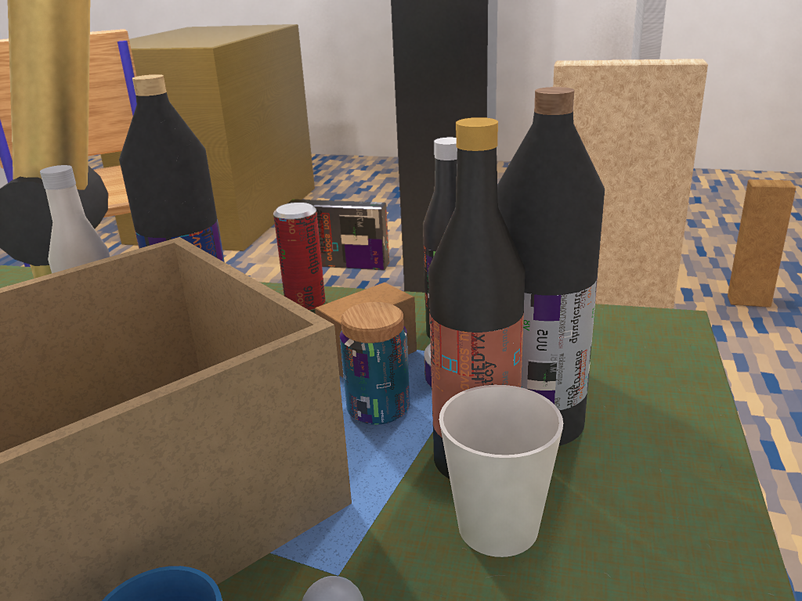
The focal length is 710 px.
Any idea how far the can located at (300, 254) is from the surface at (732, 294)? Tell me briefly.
Around 67.3 inches.
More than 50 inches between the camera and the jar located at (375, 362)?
no
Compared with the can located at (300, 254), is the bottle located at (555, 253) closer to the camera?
yes
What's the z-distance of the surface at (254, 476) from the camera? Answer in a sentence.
The camera is 20.2 inches from the surface at (254, 476).
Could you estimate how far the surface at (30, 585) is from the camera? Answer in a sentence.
I'd estimate 16.6 inches.
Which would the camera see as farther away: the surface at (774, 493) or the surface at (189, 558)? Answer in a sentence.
The surface at (774, 493), it's more distant.
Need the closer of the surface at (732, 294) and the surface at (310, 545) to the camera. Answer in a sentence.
It looks like the surface at (310, 545) is nearer.
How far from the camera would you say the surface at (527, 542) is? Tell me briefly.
Depth: 21.0 inches.
